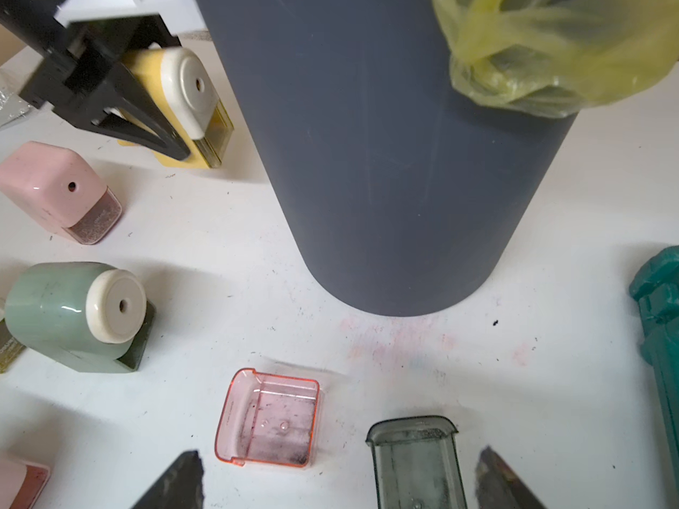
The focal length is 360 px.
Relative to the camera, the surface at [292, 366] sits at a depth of 282 mm.
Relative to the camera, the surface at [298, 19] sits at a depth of 121 mm.
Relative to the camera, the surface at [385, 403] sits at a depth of 259 mm.
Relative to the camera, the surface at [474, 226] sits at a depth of 200 mm.
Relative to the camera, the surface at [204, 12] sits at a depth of 157 mm.
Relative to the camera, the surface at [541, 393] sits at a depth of 252 mm.
